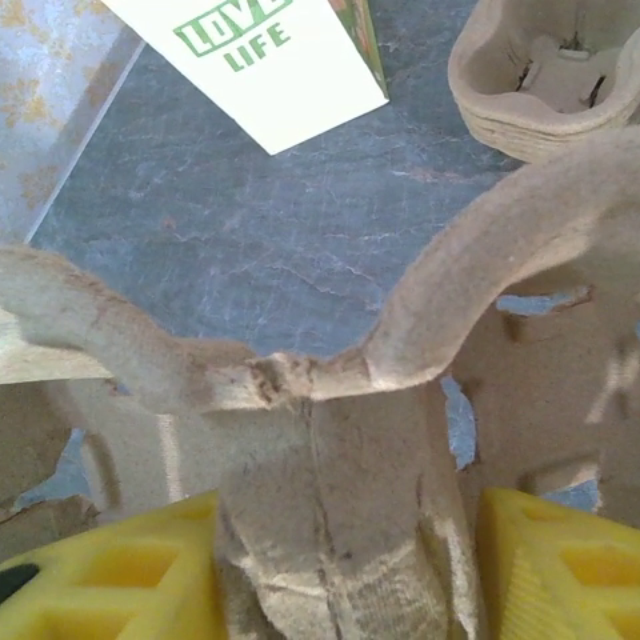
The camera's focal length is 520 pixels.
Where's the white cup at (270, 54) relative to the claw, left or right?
Left, as far as I can tell.
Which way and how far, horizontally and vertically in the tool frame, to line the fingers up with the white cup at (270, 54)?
Go 6.4 cm to the left and 7.8 cm up.
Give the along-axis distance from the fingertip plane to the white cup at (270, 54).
Around 30.8 cm to go.
